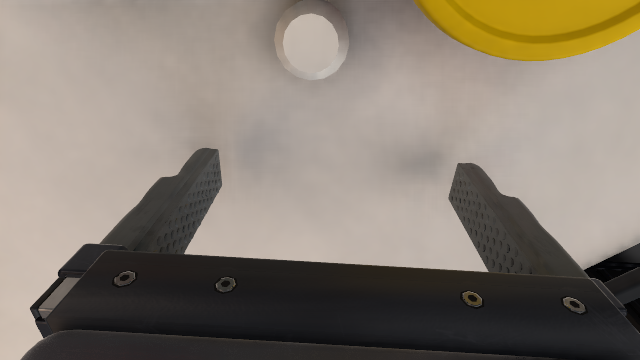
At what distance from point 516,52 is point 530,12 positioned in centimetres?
1.1

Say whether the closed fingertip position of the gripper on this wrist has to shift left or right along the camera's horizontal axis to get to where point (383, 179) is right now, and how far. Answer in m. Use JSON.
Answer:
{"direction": "right", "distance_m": 0.026}

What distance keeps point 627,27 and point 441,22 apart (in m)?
0.05

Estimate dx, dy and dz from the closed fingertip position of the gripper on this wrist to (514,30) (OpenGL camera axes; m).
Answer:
(0.048, 0.040, 0.066)

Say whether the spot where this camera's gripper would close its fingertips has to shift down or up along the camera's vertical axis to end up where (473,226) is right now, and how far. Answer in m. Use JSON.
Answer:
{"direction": "down", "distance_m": 0.022}

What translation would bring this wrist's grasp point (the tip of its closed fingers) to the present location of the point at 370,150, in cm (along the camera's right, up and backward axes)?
(1.8, 1.2, -1.2)

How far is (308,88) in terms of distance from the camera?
0.530 feet

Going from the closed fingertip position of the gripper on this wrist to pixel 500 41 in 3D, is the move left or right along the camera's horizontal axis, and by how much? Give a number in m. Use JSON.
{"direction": "right", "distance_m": 0.044}

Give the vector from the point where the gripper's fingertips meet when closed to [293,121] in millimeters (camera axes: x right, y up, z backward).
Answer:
(-21, 26, -6)

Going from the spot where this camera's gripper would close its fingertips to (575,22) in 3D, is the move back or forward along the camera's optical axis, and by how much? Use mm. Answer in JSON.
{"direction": "back", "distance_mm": 67}

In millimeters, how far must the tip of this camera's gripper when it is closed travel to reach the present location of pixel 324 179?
22

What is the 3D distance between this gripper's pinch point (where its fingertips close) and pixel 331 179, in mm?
22

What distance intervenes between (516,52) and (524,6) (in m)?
0.01

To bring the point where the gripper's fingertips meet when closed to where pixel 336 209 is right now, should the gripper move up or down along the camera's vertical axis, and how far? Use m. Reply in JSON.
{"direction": "down", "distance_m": 0.020}

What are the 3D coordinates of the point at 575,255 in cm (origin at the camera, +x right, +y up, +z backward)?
(15.3, -4.5, -20.5)

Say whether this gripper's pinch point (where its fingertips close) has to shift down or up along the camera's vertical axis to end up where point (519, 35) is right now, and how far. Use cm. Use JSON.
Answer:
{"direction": "up", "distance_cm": 3.9}

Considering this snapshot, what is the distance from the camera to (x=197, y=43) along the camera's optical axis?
0.503ft

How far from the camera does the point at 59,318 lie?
2.41 inches

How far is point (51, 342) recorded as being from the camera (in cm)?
5.7

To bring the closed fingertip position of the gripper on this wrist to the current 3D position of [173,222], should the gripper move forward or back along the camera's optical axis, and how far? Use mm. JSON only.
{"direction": "back", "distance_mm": 51}
